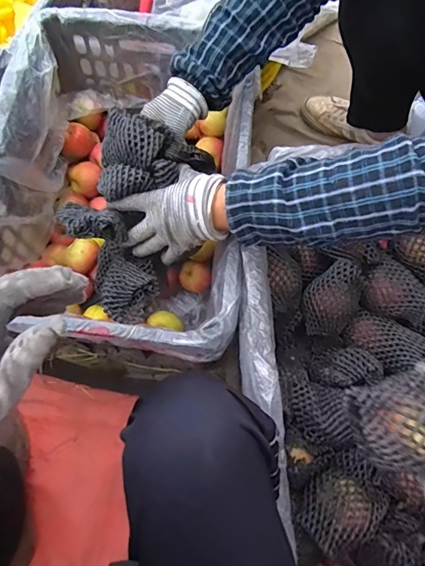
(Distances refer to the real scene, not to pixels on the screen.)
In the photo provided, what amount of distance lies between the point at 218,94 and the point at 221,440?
40.9cm

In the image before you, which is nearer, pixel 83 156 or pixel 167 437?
pixel 167 437

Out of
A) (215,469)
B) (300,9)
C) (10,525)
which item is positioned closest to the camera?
(215,469)

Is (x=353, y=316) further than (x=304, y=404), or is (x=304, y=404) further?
(x=353, y=316)

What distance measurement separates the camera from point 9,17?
0.763 metres

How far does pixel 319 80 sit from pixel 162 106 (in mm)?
592

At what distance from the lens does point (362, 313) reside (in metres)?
0.612

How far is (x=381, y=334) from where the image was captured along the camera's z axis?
0.597m

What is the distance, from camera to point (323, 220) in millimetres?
399

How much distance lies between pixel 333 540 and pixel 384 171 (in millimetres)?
390

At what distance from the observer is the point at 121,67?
696mm

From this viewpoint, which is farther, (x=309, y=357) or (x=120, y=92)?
(x=120, y=92)

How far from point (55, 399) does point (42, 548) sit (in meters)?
0.214

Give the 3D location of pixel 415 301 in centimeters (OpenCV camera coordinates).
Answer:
(26.6, 2.1, 57.9)

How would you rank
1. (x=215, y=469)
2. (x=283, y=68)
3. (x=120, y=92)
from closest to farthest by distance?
1. (x=215, y=469)
2. (x=120, y=92)
3. (x=283, y=68)

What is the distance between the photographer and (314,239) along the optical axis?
1.355 ft

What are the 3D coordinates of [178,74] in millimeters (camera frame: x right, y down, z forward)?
(-44, -270, 518)

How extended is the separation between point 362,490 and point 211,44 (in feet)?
1.795

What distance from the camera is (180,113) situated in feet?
1.652

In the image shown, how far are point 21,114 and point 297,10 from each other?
1.304 feet

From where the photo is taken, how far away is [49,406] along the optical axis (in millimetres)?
744

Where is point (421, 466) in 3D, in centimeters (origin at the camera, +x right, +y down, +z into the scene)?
(16.5, 14.3, 36.2)

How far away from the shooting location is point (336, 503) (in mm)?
498
